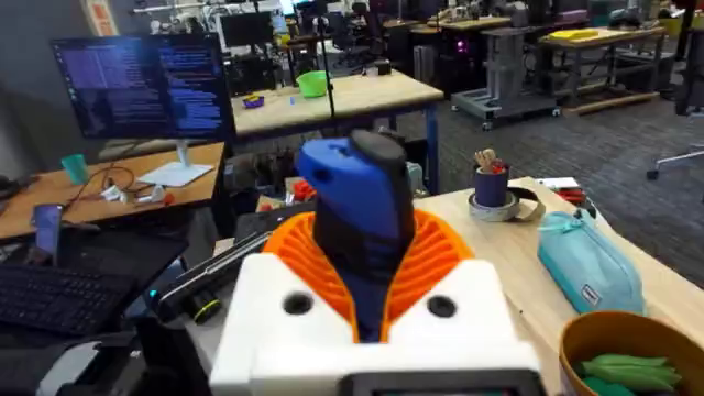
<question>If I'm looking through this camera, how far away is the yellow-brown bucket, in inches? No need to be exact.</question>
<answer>18 in</answer>
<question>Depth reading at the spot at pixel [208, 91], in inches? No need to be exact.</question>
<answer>46 in</answer>
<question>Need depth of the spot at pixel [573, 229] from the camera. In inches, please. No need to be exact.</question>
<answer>25 in</answer>
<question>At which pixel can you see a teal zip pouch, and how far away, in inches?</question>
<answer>[589, 270], 23 in</answer>
